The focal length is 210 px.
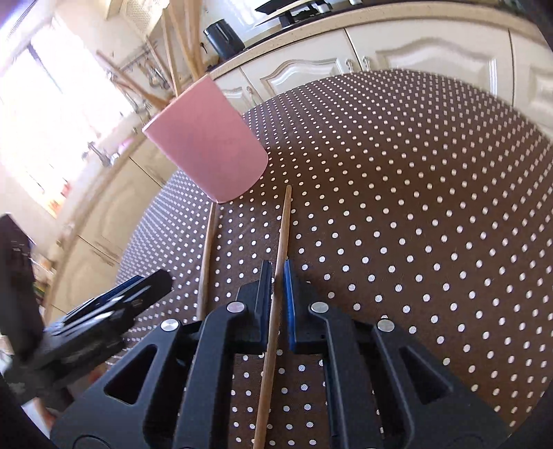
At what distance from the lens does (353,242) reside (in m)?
0.120

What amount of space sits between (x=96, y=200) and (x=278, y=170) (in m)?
0.916

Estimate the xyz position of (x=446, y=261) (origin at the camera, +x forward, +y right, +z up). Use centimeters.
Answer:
(8.3, 8.8, -2.6)

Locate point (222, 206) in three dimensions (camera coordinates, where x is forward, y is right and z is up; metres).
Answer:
(0.203, -0.053, 0.006)

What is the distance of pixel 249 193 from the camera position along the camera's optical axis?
194 millimetres

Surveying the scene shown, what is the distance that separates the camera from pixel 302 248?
5.32 inches

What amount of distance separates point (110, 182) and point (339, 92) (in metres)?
0.933

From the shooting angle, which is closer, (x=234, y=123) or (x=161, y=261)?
(x=234, y=123)

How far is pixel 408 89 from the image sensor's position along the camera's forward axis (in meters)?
0.175

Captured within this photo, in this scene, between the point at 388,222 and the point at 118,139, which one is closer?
the point at 388,222

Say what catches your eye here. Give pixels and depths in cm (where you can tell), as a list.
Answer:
- dotted tabletop (414, 193): 11.4 cm
- round table (431, 207): 10.3 cm
- window (45, 114)

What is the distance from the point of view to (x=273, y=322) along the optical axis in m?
0.112

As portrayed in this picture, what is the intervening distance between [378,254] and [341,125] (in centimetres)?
13.8

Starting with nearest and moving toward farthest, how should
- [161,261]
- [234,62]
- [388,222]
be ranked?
[388,222] < [161,261] < [234,62]

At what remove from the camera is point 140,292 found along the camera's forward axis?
0.115 m

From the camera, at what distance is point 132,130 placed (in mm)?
1074

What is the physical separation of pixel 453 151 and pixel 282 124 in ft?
0.644

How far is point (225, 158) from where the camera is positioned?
0.176 meters
